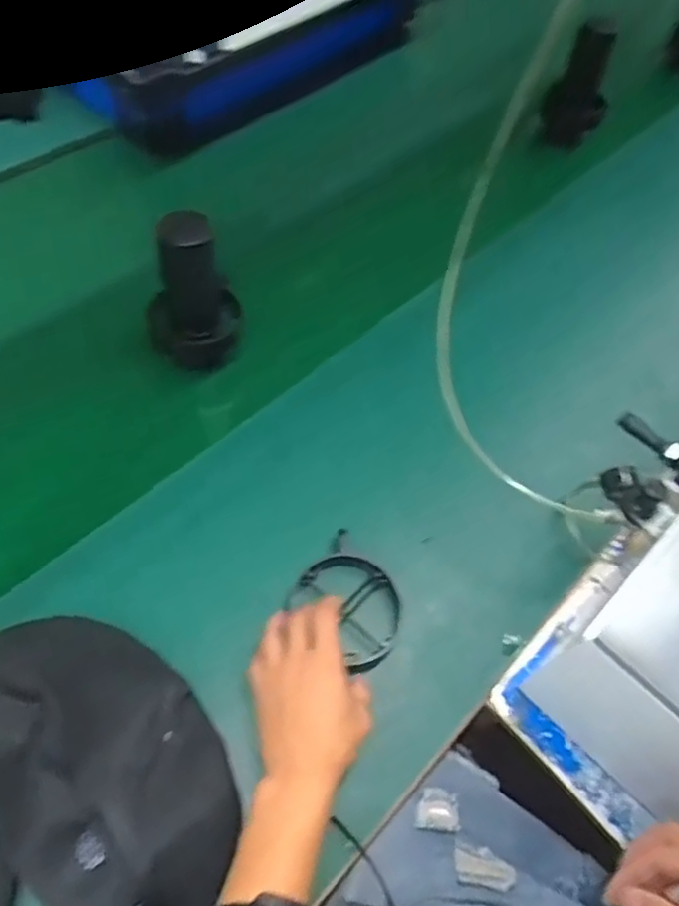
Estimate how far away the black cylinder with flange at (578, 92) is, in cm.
96.7
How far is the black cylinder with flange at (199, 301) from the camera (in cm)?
64.5
